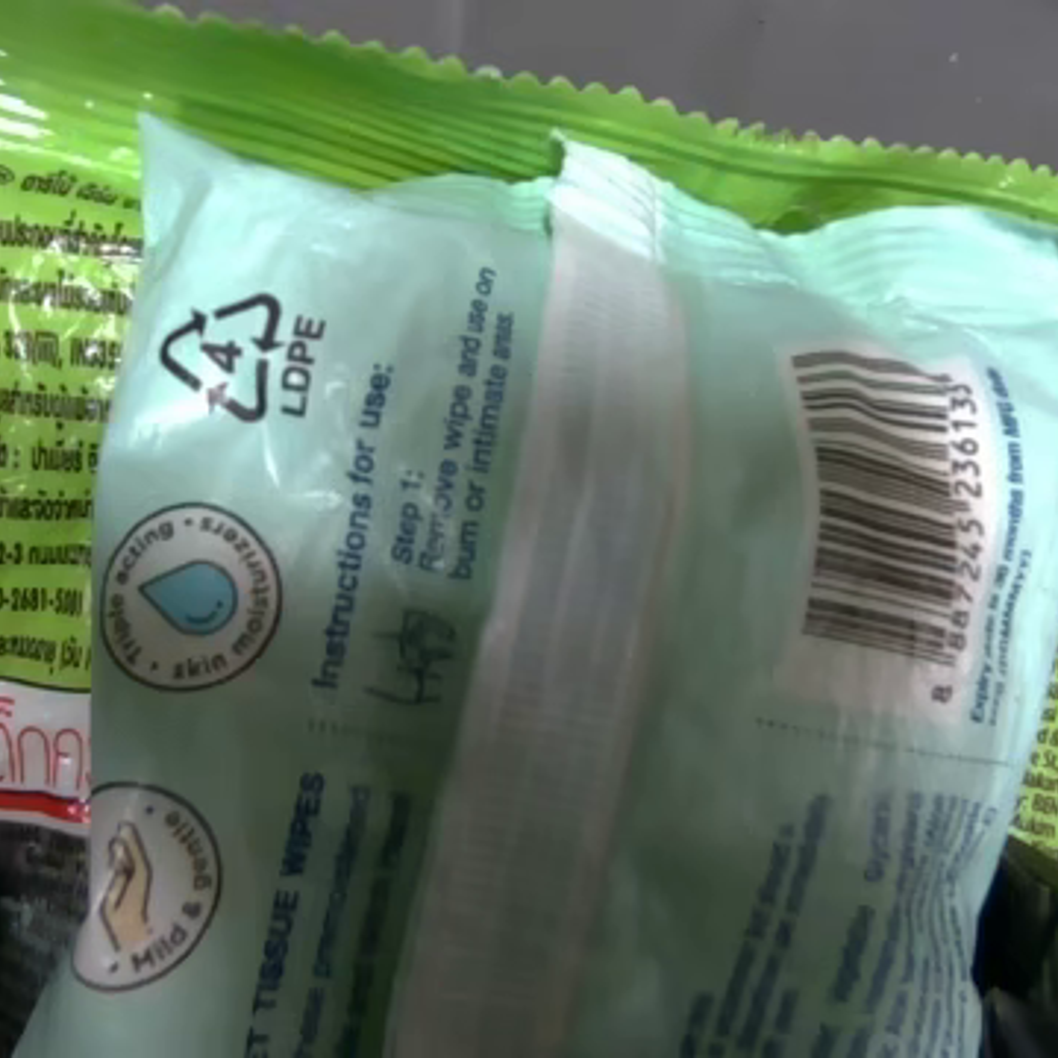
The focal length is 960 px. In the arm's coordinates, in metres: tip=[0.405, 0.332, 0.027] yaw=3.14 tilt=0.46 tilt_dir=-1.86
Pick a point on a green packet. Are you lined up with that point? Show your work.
Green packet: pixel (362, 116)
Where the gripper would land: (436, 869)
Gap right in the picture: about -0.009 m
Gap up in the picture: about 0.070 m
Picture right, in the arm's axes = (cos(yaw), sin(yaw)) = (cos(3.14), sin(3.14)) = (-1.000, 0.002)
Picture up, in the arm's axes = (-sin(yaw), cos(yaw)) = (-0.002, -1.000)
Move = gap right * picture right + gap up * picture up = -0.009 * (-1.000, 0.002) + 0.070 * (-0.002, -1.000) = (0.009, -0.070) m
Goal = tip + move = (0.405, 0.332) + (0.009, -0.070) = (0.414, 0.262) m
Distance to move = sqrt(0.009^2 + (-0.070)^2) = 0.071 m
Lined up (within 0.02 m)? 0.071 >= 0.02, so no
